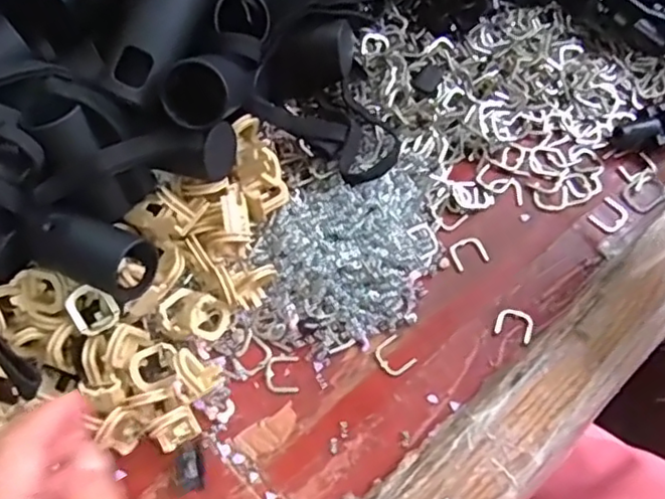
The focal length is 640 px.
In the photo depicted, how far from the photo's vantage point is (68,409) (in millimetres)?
248

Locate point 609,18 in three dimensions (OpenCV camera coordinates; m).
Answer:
(0.174, -0.145, 0.405)

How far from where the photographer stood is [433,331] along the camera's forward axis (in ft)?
1.133

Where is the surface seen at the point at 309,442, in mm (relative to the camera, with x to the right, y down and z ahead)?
(-12, 98, 324)

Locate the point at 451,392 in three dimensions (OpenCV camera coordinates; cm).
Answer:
(6.2, 7.5, 33.4)

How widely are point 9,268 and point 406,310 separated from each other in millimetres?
203

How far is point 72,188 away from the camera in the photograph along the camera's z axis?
31.2cm

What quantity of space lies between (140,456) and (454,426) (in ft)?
0.519

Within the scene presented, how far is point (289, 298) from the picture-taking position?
1.126 feet

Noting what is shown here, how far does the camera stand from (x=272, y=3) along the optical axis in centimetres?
36.6

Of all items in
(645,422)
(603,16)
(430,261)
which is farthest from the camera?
(645,422)

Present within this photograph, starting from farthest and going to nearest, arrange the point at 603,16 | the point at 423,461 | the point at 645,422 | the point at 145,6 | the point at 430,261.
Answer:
1. the point at 645,422
2. the point at 603,16
3. the point at 430,261
4. the point at 423,461
5. the point at 145,6

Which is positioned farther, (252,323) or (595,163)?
(595,163)

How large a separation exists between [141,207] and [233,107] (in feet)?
0.232

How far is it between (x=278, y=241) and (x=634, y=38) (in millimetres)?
259

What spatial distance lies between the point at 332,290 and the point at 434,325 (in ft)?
0.192

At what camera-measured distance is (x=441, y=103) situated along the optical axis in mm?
382

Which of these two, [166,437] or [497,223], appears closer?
[166,437]

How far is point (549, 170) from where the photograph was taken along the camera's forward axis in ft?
1.245

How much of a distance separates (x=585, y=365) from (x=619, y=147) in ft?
0.477

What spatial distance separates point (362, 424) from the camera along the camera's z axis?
1.076ft

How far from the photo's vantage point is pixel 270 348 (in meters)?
0.339

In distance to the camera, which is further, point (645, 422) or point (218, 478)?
point (645, 422)
